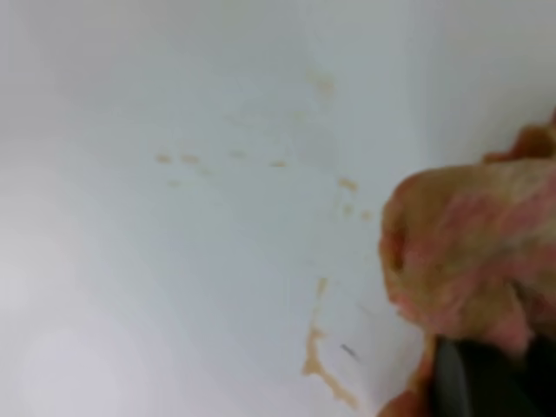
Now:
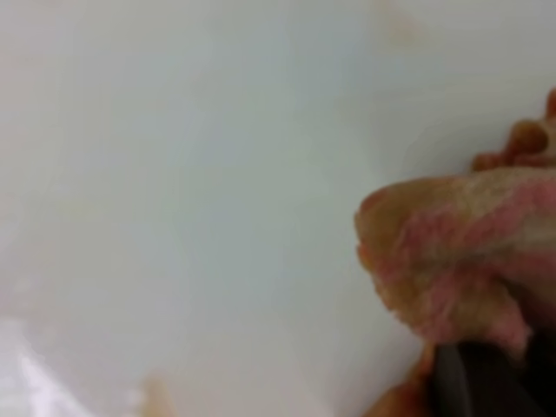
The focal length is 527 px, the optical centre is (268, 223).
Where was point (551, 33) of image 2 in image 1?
out of view
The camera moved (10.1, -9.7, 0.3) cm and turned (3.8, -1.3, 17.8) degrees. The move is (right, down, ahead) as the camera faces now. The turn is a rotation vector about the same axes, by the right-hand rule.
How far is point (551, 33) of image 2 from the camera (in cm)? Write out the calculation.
In image 1: out of view, so can't triangulate
Depth ≈ 11.4 cm
